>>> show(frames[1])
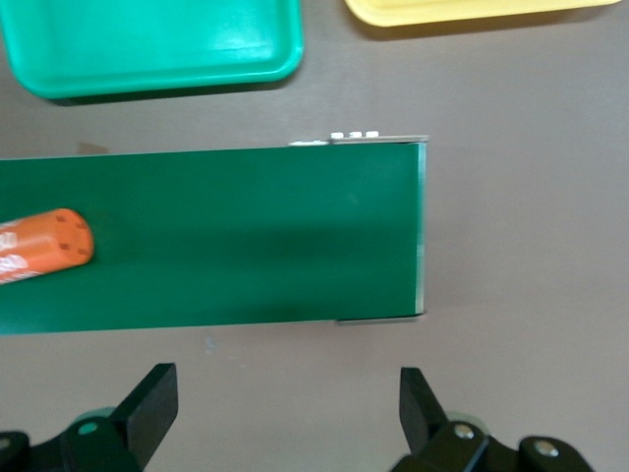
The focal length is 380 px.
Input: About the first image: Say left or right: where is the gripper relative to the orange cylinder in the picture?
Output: Right
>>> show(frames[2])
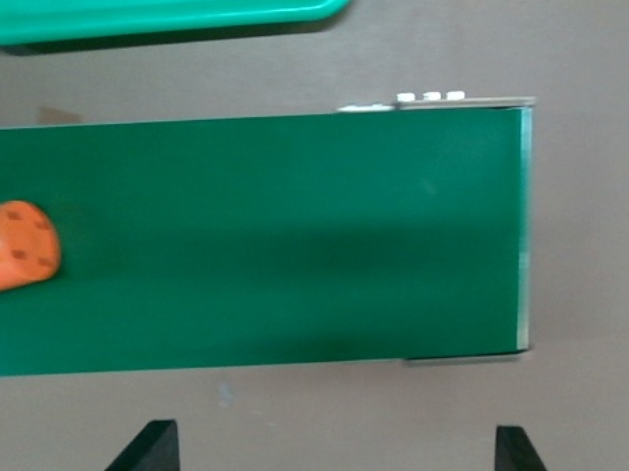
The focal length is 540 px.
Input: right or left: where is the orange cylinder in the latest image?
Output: Left
